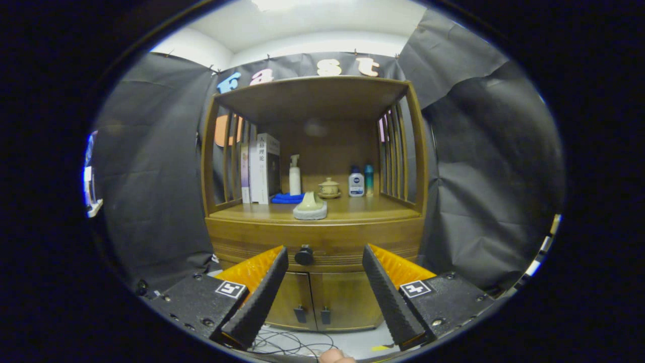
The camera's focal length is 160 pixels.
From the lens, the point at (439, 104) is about 719 millimetres away.
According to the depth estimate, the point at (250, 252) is 323 millimetres from the camera.
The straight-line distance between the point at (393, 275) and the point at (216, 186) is 1276 millimetres.
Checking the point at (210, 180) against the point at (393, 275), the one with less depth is the point at (393, 275).
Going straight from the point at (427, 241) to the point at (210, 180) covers 1207 millimetres.
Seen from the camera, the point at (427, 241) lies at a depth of 875 millimetres.
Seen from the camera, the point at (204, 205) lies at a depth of 330 millimetres.
